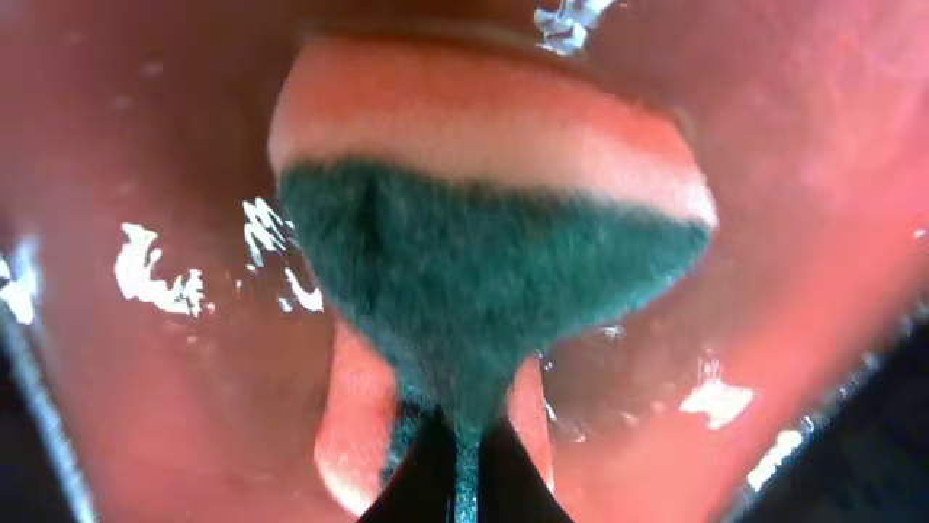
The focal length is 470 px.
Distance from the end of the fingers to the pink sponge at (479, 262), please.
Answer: Approx. 4.3 centimetres.
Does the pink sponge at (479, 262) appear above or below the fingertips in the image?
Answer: Above.
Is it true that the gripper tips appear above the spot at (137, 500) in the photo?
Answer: Yes.
